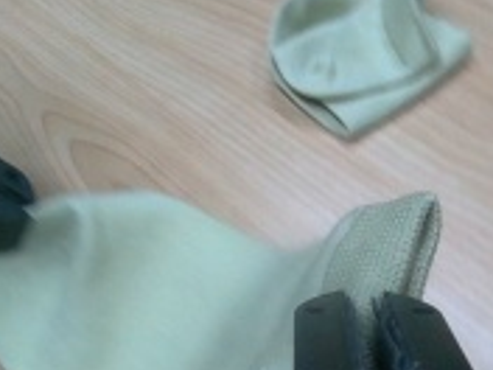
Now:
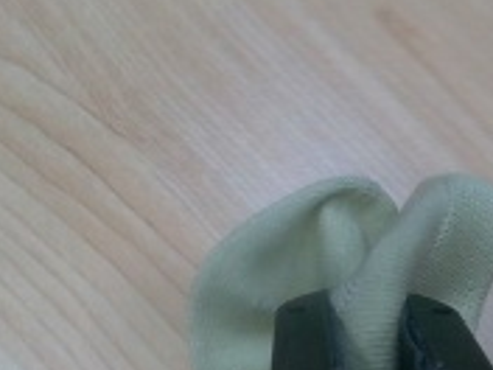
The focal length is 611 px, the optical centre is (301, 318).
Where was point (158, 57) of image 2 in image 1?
out of view
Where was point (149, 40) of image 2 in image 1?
out of view
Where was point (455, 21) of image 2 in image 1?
out of view
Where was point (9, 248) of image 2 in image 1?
[206, 44]
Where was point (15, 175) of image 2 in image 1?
[205, 18]
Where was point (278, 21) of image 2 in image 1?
out of view
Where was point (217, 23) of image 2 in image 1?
out of view
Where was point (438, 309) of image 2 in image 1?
on the gripper
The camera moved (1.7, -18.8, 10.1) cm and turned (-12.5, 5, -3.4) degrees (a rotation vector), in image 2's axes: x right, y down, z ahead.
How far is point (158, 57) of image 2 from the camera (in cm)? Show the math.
Same point in image 1: out of view, so can't triangulate
Estimated depth ~ 19.1 cm
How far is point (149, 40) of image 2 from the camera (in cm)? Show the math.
Same point in image 1: out of view, so can't triangulate
Estimated depth ~ 19.3 cm
